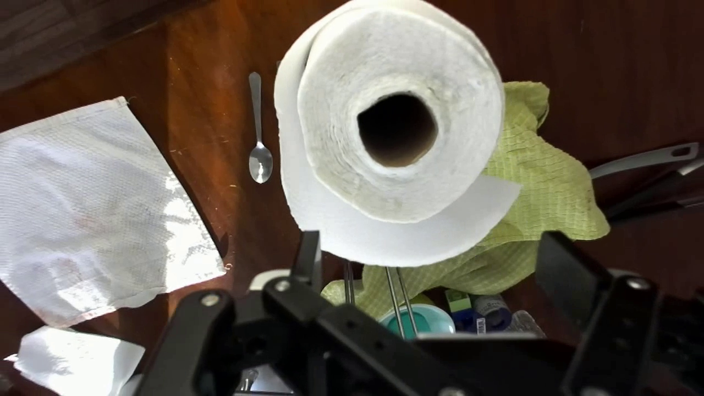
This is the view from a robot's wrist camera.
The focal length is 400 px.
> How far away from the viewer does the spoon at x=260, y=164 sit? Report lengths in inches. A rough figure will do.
20
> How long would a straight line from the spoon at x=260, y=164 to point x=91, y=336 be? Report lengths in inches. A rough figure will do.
15
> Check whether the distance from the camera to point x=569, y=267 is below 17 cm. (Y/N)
Y
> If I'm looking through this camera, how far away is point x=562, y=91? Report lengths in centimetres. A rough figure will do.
52
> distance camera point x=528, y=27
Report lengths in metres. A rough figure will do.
0.48
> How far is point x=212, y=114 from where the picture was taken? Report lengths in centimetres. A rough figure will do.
49
